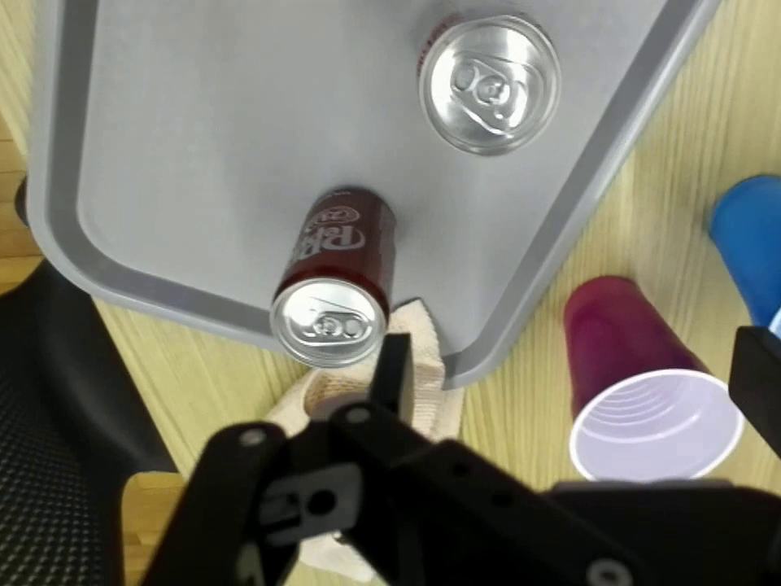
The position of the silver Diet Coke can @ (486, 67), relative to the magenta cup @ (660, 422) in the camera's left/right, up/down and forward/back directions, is 11.4 cm left, 16.6 cm up and 14.5 cm back.
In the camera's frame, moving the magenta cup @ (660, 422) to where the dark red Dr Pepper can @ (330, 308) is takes 18.4 cm left, 7.4 cm up and 9.0 cm back.
